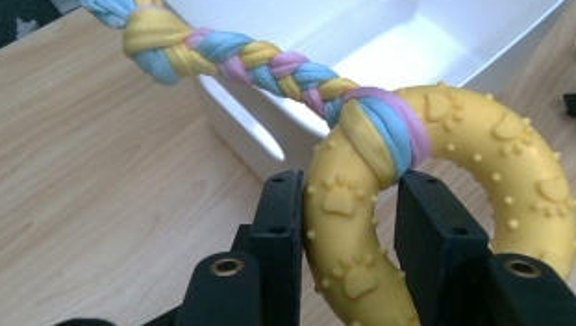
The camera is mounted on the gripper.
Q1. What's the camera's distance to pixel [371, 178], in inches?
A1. 3.6 in.

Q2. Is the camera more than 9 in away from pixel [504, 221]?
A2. No.

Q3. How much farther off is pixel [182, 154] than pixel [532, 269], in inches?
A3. 10.8 in.

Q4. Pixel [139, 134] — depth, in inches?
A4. 13.7 in.

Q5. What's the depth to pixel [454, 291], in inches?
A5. 2.8 in.

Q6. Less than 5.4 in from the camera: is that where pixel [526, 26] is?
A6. No.

